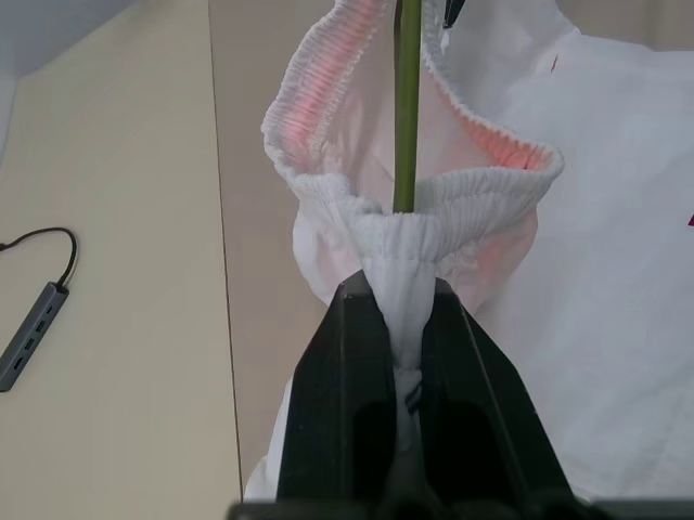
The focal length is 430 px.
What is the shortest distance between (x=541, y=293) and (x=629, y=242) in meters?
0.054

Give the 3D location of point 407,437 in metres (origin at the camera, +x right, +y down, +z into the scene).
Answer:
(0.009, 0.028, 0.066)

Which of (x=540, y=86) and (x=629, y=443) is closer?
(x=629, y=443)

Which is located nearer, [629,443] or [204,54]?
[629,443]

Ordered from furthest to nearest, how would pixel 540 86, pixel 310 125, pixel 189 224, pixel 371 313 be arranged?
pixel 189 224, pixel 540 86, pixel 310 125, pixel 371 313

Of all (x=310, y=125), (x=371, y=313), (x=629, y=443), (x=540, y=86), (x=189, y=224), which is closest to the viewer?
(x=371, y=313)

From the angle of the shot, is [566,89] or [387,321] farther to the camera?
[566,89]

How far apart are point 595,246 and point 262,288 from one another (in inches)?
8.98

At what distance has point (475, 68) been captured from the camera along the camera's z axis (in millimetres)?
321

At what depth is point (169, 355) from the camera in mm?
352

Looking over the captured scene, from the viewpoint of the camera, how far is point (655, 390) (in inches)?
8.14

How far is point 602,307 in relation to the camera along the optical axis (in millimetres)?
229

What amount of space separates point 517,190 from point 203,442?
29.4cm

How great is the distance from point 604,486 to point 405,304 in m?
0.203

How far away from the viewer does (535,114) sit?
0.281 meters

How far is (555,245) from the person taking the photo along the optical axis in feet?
0.826

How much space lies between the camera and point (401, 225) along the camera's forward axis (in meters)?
0.068

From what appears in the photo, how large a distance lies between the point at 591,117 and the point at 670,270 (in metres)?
0.104

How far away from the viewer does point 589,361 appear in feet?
0.730

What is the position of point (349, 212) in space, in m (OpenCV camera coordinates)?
(0.000, -0.008, 0.075)

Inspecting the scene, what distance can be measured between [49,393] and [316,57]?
0.432 metres

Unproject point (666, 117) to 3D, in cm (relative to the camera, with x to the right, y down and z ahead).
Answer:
(18.4, -8.2, 24.4)

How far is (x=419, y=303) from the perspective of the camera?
0.069 m
